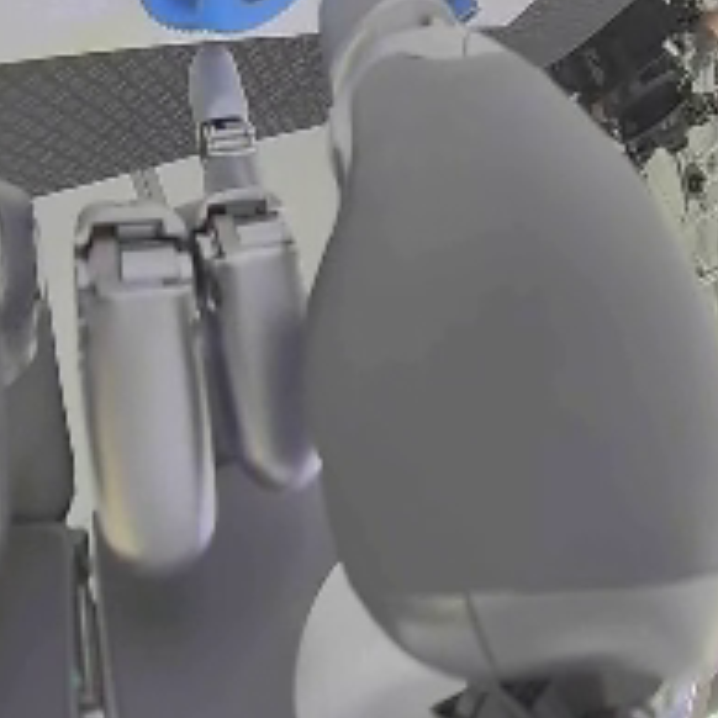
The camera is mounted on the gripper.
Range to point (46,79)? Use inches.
It's about 5.4 in away.

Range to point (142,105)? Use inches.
About 7.5 in from the camera.

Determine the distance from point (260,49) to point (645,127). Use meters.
That's roughly 2.033 m.

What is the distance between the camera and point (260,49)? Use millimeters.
The depth is 203 mm.

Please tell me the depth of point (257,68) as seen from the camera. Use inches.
Maybe 8.6 in.

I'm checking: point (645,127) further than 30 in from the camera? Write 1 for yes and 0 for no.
1

